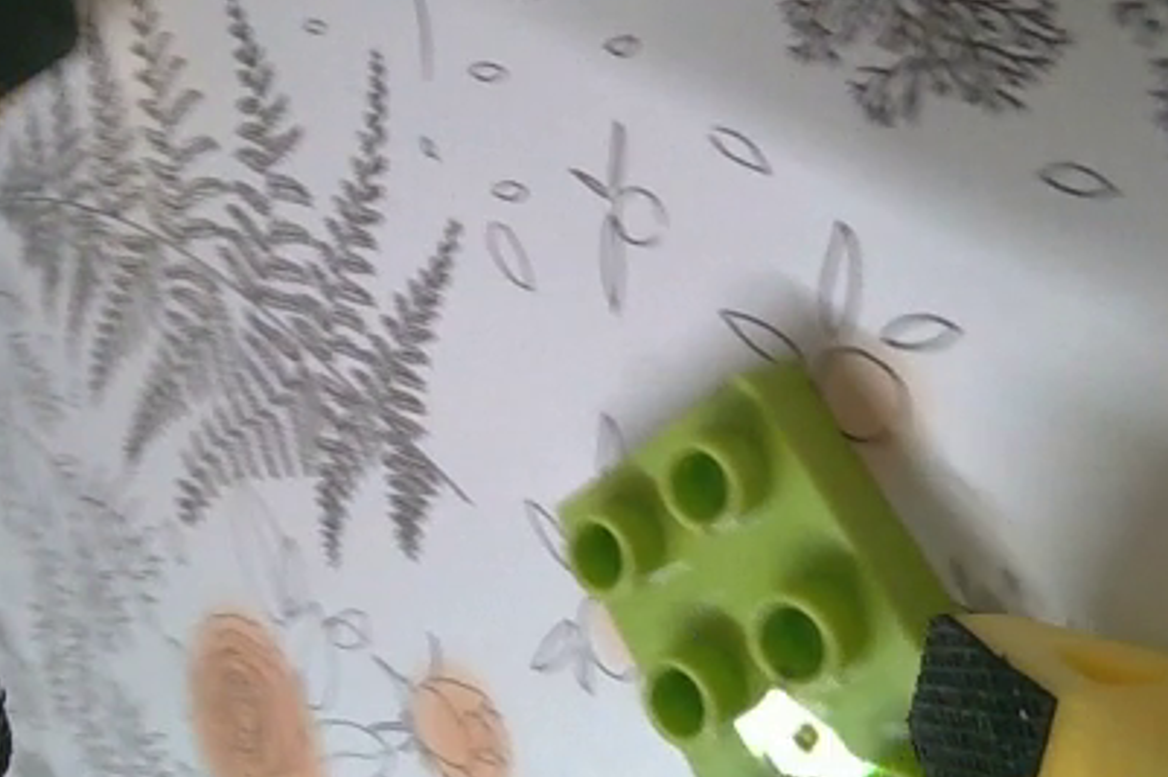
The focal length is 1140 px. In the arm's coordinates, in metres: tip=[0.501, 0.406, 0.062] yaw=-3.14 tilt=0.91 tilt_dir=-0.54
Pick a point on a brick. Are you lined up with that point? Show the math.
Brick: pixel (758, 685)
Where the gripper would land, going straight down: (699, 585)
Offset right in the image ≈ 0.007 m
Offset up in the image ≈ -0.008 m
Image right, in the arm's axes = (cos(yaw), sin(yaw)) = (cos(-3.14), sin(-3.14)) = (-1.000, -0.002)
Image up, in the arm's axes = (-sin(yaw), cos(yaw)) = (0.002, -1.000)
Move = offset right × image right + offset up × image up = 0.007 × (-1.000, -0.002) + (-0.008) × (0.002, -1.000) = (-0.007, 0.008) m
Target = tip + move = (0.501, 0.406) + (-0.007, 0.008) = (0.494, 0.414) m
Distance to move = √((-0.007)² + 0.008²) = 0.011 m
Lined up (within 0.02 m)? 0.011 < 0.02, so yes
